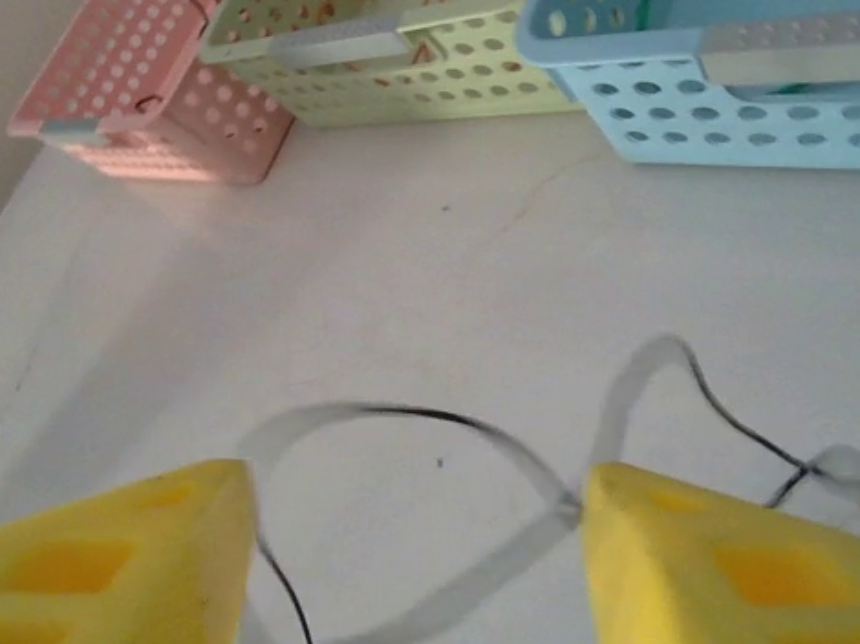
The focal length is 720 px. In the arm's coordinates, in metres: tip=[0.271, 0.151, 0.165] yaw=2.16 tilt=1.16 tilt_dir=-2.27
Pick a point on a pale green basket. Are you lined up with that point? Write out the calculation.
Pale green basket: at (344, 72)
Spot straight below the gripper: (720, 625)
Error right in the image ≈ -0.105 m
Error up in the image ≈ 0.236 m
Image right, in the arm's axes = (cos(yaw), sin(yaw)) = (cos(2.16), sin(2.16)) = (-0.556, 0.831)
Image up, in the arm's axes = (-sin(yaw), cos(yaw)) = (-0.831, -0.556)
Move = error right · image right + error up · image up = -0.105 · (-0.556, 0.831) + 0.236 · (-0.831, -0.556) = (-0.138, -0.218) m
New position = tip + move = (0.271, 0.151) + (-0.138, -0.218) = (0.133, -0.067) m
Length of the move = √((-0.138)² + (-0.218)²) = 0.258 m
Lined up (within 0.02 m)? 0.258 ≥ 0.02, so no
